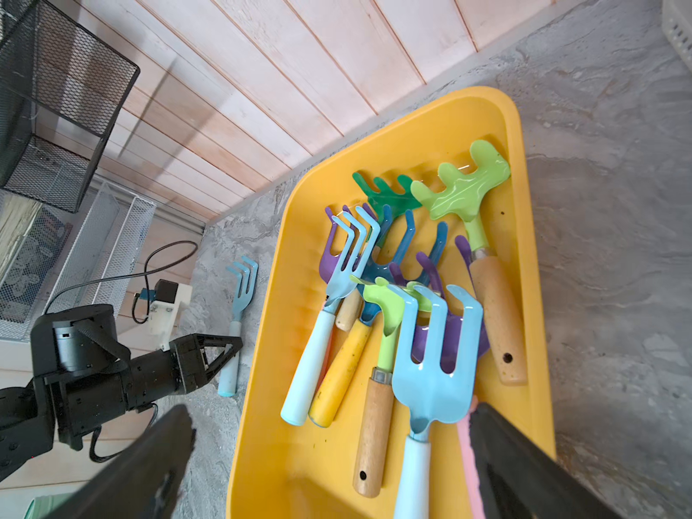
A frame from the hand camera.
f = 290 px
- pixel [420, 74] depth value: 377 mm
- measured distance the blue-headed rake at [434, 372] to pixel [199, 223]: 757 mm
